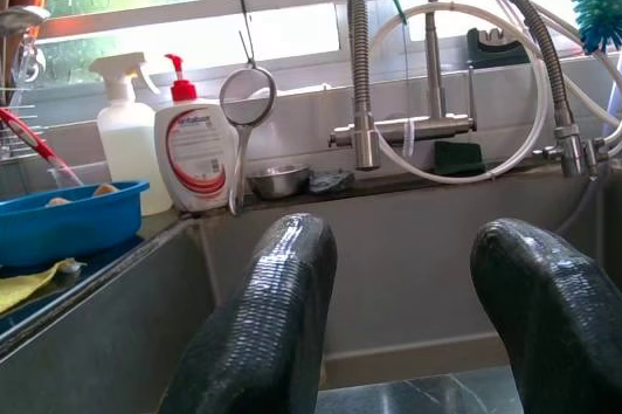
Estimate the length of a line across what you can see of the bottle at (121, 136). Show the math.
Physical size ≈ 6.5 cm
Edges: (102, 139), (153, 132)
Size in the image = √((153 - 102)² + (139 - 132)²) = 51 px
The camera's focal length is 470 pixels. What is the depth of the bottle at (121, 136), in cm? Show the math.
Depth = focal length · physical size / size in the image = 470 · 6.5 / 51 = 59.9 cm
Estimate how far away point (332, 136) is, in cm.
58.2
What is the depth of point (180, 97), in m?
0.569
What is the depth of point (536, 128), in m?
0.603
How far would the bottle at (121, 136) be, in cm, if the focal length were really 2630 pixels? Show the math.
Depth = focal length · physical size / size in the image = 2630 · 6.5 / 51 = 335.2 cm
